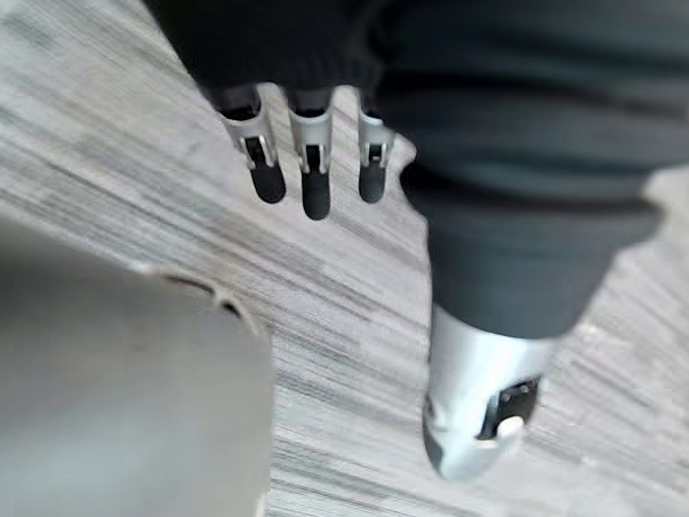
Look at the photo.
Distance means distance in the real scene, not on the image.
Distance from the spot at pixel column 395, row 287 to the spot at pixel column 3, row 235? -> Around 558 millimeters
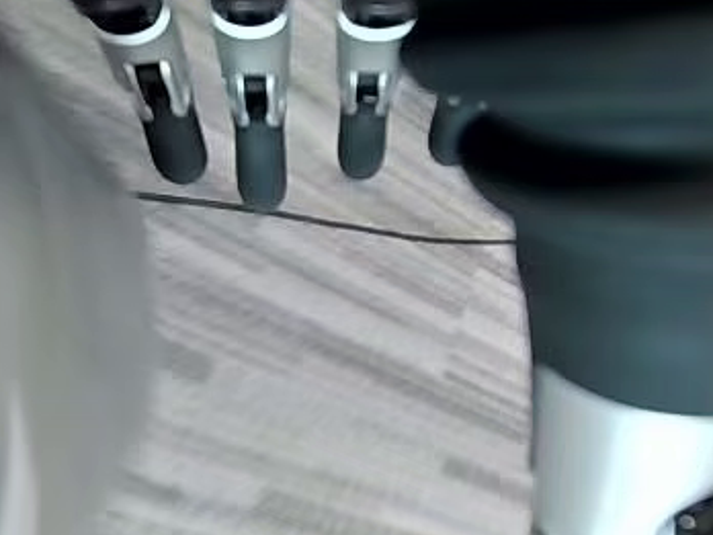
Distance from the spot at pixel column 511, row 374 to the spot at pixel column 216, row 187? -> Around 414 millimeters
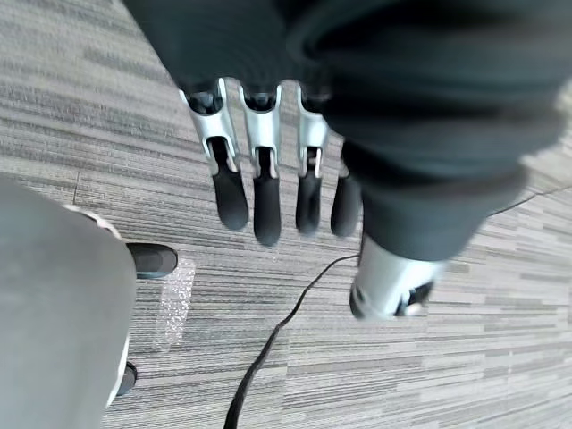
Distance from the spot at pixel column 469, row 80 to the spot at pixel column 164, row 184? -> Around 566 millimeters
